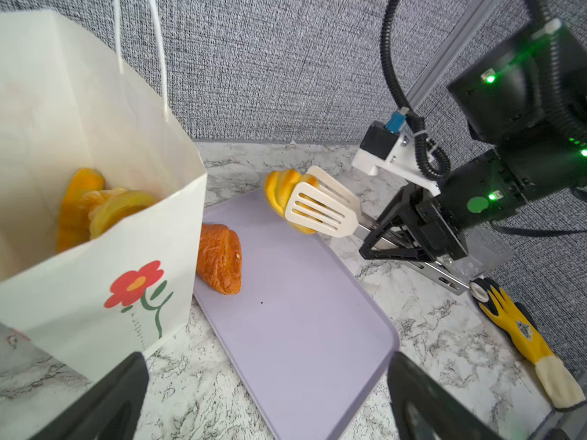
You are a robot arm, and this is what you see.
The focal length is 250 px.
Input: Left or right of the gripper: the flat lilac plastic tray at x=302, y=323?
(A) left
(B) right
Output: (B) right
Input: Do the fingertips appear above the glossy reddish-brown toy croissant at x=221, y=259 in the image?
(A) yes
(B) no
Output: (B) no
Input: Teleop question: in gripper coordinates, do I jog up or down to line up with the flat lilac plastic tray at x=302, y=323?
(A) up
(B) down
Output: (B) down
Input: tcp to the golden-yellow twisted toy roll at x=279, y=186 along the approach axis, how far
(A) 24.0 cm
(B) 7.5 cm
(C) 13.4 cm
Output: (A) 24.0 cm
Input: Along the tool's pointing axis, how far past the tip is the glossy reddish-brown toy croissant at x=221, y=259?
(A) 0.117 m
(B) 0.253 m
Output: (B) 0.253 m
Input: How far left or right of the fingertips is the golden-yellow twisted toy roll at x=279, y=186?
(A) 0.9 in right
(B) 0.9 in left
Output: (A) 0.9 in right
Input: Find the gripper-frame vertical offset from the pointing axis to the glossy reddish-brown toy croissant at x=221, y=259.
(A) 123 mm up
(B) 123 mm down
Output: (B) 123 mm down
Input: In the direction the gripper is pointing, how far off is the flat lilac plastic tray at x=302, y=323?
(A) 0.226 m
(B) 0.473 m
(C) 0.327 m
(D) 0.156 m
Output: (A) 0.226 m
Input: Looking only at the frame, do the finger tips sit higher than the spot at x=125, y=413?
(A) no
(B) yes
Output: (B) yes
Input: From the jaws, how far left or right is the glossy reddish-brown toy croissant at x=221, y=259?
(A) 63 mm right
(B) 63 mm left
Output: (B) 63 mm left
